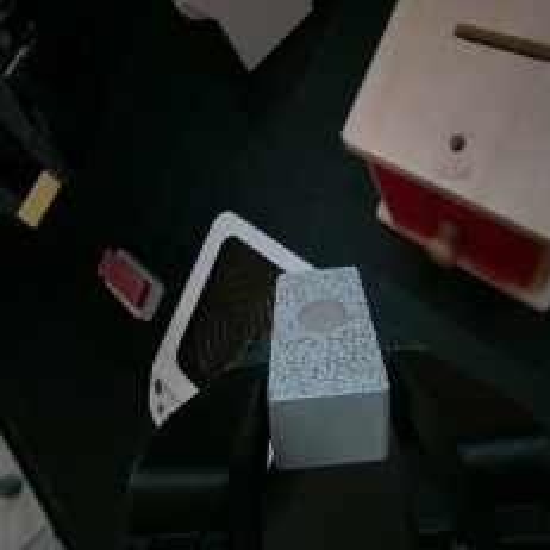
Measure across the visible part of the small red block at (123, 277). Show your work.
Physical size ≈ 2.8 cm
Opposite edges: (115, 286), (132, 269)
Size in the image = sqrt((132 - 115)^2 + (286 - 269)^2) = 24 px
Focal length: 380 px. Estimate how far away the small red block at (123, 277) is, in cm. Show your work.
Distance = focal length * physical size / size in the image = 380 * 2.8 / 24 = 44.3 cm
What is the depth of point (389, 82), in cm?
22.9
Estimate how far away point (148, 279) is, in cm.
43.0
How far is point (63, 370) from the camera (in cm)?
49.9
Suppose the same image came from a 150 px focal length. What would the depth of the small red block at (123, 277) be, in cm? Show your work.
Distance = focal length * physical size / size in the image = 150 * 2.8 / 24 = 17.5 cm
